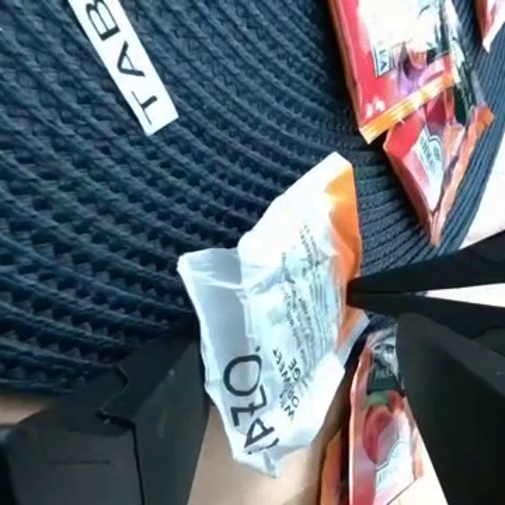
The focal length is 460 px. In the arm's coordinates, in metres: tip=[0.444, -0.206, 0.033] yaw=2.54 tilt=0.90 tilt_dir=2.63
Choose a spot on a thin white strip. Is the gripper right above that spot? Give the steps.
Thin white strip: at (125, 63)
Going straight down, the gripper lands at: (293, 328)
Offset right in the image ≈ -0.030 m
Offset up in the image ≈ 0.060 m
Image right, in the arm's axes = (cos(yaw), sin(yaw)) = (cos(2.54), sin(2.54)) = (-0.824, 0.566)
Image up, in the arm's axes = (-sin(yaw), cos(yaw)) = (-0.566, -0.824)
Move = offset right * image right + offset up * image up = -0.030 * (-0.824, 0.566) + 0.060 * (-0.566, -0.824) = (-0.009, -0.066) m
Target = tip + move = (0.444, -0.206) + (-0.009, -0.066) = (0.435, -0.272) m
Length of the move = sqrt((-0.009)^2 + (-0.066)^2) = 0.067 m
Lined up (within 0.02 m)? 0.067 >= 0.02, so no
